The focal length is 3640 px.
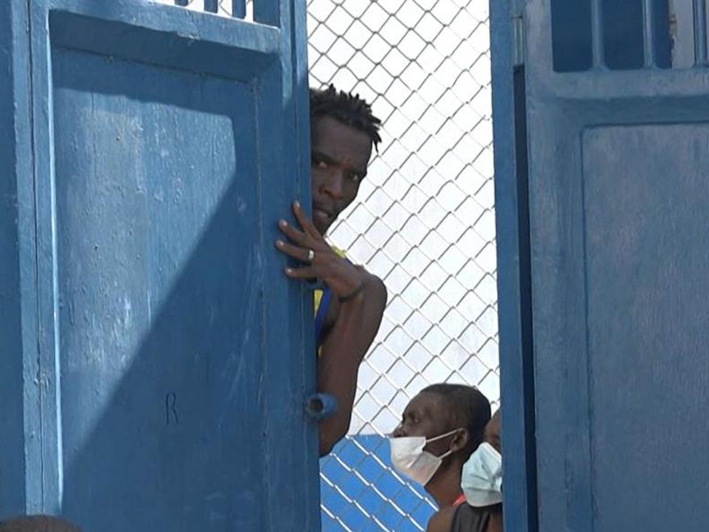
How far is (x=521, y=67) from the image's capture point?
25.0 feet

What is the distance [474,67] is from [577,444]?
196 inches

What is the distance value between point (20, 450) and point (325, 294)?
66.1 inches

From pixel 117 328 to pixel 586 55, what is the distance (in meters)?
1.44

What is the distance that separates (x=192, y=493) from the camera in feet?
24.0

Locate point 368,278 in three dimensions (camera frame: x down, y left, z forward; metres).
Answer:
(0.03, -0.03, 7.90)

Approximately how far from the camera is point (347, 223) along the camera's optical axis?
1254 centimetres

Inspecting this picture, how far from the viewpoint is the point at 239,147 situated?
7.61m

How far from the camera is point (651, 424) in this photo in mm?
7418

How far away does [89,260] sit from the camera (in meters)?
6.91

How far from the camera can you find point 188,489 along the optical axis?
7306 mm

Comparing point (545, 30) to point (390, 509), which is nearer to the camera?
point (545, 30)

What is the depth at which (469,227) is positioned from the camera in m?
12.2

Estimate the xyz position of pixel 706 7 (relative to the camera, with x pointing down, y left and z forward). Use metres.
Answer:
(-0.58, -0.80, 8.25)

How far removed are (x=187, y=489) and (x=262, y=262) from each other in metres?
0.58

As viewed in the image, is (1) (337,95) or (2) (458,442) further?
(2) (458,442)

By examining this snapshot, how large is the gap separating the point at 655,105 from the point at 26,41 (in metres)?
1.50

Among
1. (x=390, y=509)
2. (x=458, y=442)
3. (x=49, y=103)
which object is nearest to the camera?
(x=49, y=103)

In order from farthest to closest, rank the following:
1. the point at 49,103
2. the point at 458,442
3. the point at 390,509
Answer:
the point at 390,509
the point at 458,442
the point at 49,103

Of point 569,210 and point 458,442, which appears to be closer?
point 569,210

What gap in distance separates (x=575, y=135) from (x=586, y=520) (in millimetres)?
798

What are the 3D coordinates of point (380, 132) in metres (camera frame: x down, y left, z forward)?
(-0.45, -0.09, 12.17)

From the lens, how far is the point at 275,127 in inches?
303
